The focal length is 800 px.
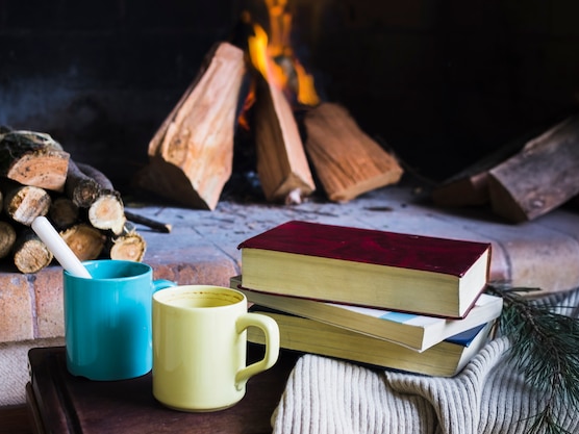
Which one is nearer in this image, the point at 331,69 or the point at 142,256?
the point at 142,256

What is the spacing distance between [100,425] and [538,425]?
415mm

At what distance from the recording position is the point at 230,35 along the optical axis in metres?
2.21

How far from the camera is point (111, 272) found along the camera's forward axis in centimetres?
86

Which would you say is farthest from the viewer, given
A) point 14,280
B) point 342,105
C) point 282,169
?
point 342,105

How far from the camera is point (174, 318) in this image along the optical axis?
2.43ft

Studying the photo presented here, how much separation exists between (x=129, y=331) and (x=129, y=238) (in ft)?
1.90

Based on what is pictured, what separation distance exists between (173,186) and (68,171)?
0.50 metres

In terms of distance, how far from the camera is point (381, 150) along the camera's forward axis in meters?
2.13

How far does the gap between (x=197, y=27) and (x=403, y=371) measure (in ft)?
5.18

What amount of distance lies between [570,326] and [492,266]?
68 centimetres

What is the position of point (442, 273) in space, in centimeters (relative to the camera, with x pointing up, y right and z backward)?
(-6, 15, -79)

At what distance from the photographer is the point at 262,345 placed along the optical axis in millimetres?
923

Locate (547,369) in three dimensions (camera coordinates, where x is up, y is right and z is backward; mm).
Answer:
(-159, 267, -840)

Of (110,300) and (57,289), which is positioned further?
(57,289)

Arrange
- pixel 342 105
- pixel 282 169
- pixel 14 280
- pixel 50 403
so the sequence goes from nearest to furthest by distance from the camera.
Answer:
pixel 50 403 < pixel 14 280 < pixel 282 169 < pixel 342 105

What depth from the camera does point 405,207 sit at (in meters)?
2.01

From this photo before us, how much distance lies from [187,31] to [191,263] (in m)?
0.98

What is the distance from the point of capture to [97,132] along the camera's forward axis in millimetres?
2156

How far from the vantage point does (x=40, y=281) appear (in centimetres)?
132

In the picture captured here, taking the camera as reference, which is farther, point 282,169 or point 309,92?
point 309,92

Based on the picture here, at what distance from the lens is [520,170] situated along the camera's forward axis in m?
1.87

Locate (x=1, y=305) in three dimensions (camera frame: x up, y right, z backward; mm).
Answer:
(-144, -469, -1302)
